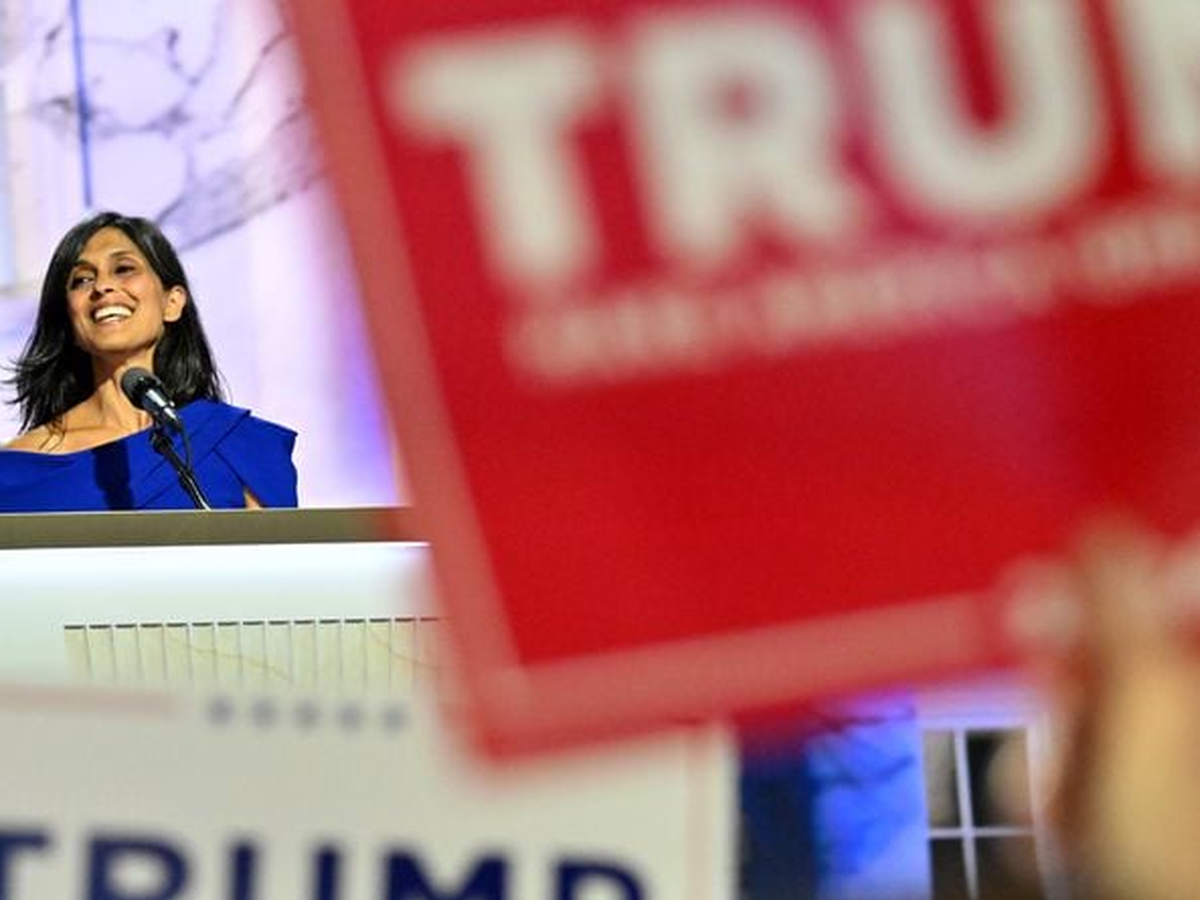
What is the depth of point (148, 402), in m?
11.53
